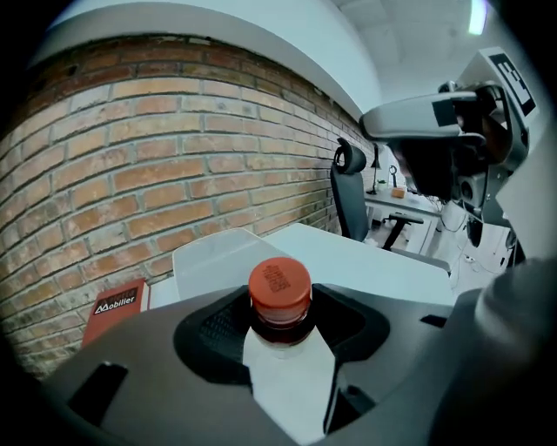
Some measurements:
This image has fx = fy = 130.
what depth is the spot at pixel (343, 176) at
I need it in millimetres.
about 529 mm
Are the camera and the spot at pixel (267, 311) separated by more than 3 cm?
yes
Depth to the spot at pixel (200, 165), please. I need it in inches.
about 11.5 in
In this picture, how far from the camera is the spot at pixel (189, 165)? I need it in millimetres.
about 273 mm
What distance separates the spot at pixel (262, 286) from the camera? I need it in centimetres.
about 7.1 cm
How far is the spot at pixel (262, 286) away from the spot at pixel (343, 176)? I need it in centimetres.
about 59.4 cm
